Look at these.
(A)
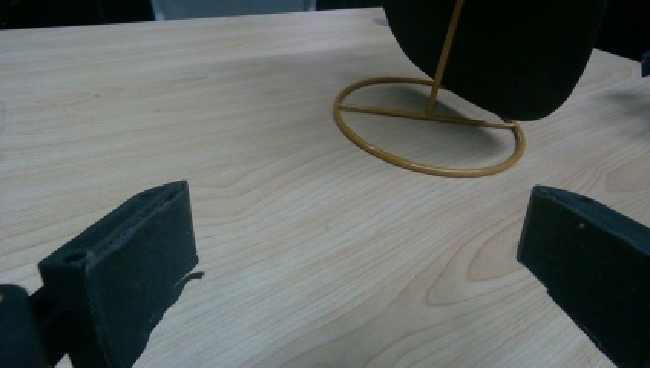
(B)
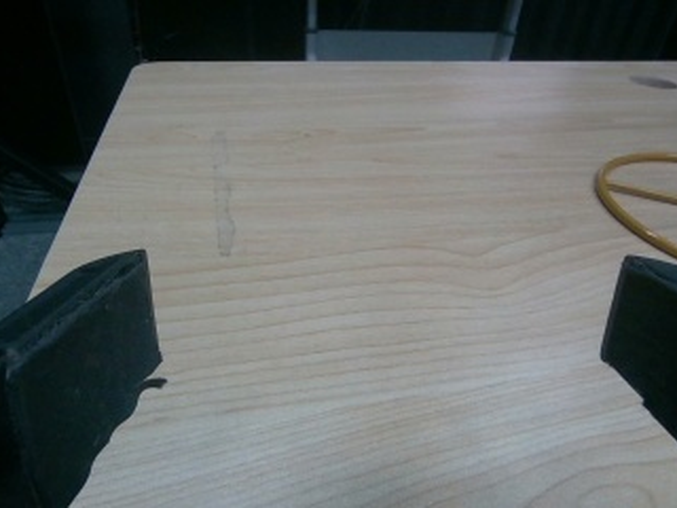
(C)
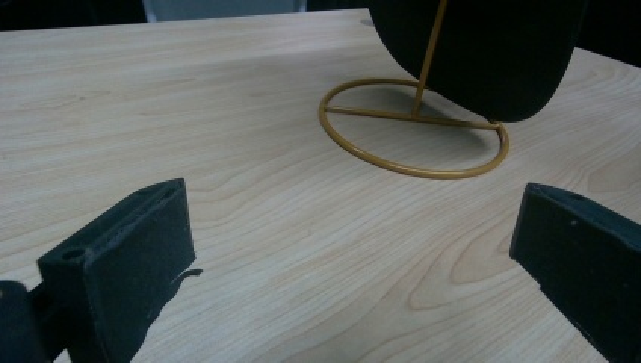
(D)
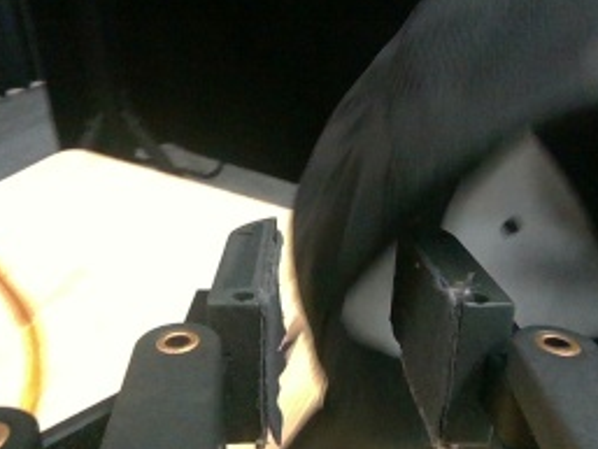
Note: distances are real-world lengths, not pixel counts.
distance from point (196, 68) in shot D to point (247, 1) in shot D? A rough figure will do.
27 centimeters
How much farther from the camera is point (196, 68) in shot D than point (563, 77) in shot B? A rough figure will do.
101 centimeters
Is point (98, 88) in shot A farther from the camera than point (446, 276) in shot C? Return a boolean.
true
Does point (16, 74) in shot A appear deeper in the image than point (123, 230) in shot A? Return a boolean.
true
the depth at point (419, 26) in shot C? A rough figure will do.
26 centimeters
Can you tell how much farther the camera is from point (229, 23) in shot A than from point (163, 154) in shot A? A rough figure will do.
23 centimeters
